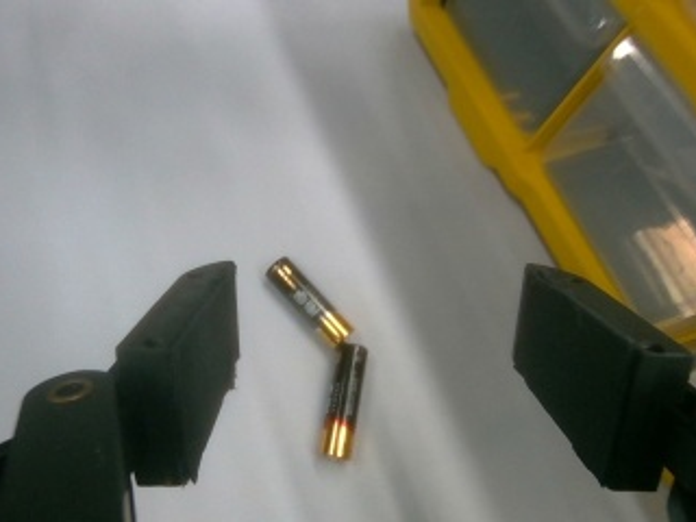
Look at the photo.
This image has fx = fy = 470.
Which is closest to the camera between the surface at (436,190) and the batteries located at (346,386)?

batteries located at (346,386)

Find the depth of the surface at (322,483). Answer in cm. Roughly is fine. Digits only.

20

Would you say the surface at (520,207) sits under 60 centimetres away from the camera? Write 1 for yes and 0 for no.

1

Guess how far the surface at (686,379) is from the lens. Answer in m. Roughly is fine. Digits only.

0.07

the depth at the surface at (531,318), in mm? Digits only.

97

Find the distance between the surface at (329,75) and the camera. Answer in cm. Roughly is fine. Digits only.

29

